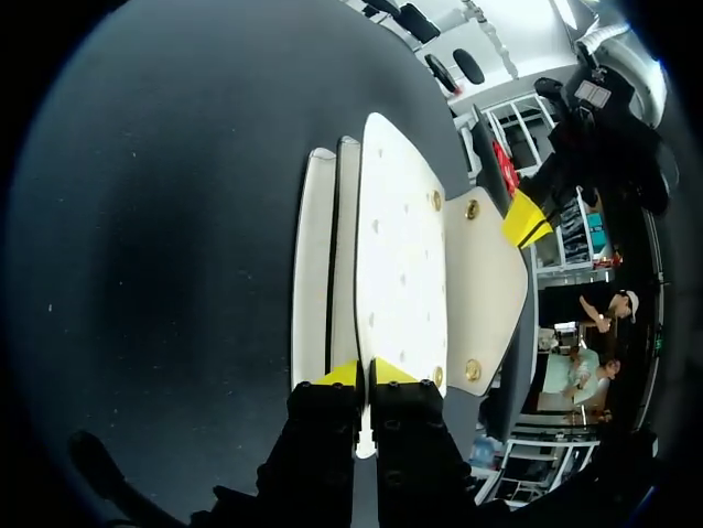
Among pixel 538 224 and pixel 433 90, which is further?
pixel 433 90

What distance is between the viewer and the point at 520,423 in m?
1.618

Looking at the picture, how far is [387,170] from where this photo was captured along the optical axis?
0.468 ft

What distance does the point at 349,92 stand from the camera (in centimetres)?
21.2

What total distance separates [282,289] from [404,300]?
78 millimetres

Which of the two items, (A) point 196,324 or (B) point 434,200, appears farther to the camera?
(B) point 434,200

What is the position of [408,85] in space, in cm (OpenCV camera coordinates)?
(9.7, -32.7, 32.5)

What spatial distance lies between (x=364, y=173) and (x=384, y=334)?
0.296 ft

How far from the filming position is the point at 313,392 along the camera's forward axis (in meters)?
0.076

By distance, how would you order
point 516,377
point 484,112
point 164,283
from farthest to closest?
1. point 484,112
2. point 516,377
3. point 164,283

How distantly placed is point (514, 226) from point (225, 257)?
19.9 cm

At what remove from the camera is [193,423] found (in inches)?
3.33

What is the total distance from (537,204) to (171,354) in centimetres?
24.2

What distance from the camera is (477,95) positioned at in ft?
7.524

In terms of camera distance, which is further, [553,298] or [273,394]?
[553,298]

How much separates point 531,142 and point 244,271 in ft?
11.152

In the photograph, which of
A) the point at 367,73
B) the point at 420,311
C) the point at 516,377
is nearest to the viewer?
the point at 420,311

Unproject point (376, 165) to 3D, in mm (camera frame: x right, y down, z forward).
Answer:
(14, -60, 132)

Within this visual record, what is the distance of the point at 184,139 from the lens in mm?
103

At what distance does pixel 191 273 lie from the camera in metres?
0.104

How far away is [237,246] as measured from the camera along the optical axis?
0.124 meters

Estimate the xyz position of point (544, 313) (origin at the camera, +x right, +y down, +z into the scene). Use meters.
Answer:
(1.664, 0.415, 1.473)

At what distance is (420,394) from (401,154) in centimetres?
15.8
